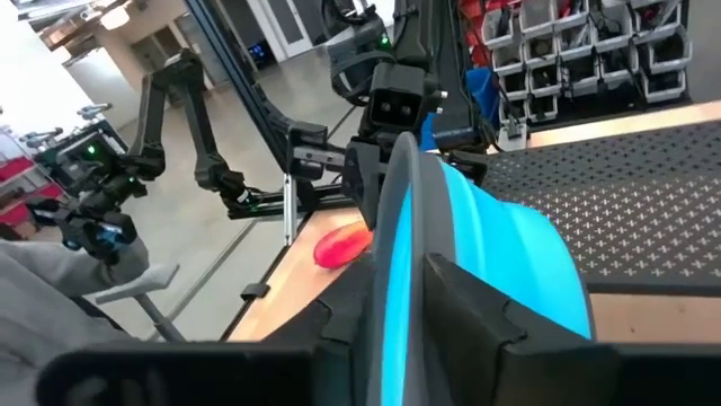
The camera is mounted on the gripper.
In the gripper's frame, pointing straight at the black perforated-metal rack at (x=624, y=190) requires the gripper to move down.
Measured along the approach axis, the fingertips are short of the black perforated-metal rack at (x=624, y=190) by 252 millimetres.
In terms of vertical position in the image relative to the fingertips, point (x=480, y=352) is further down.
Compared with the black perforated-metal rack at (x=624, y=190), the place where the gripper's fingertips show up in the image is lower.
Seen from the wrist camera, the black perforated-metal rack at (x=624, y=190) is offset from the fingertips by 252 millimetres to the right.
